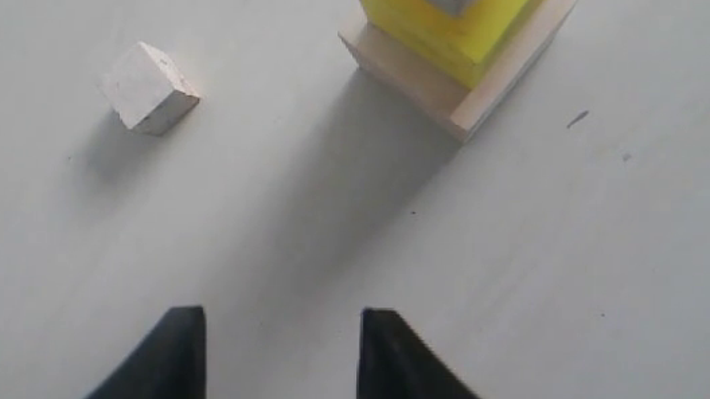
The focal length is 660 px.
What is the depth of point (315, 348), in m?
0.404
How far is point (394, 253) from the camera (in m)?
0.393
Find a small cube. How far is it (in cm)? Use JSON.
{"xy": [148, 87], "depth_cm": 39.3}
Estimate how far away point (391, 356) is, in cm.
9.8
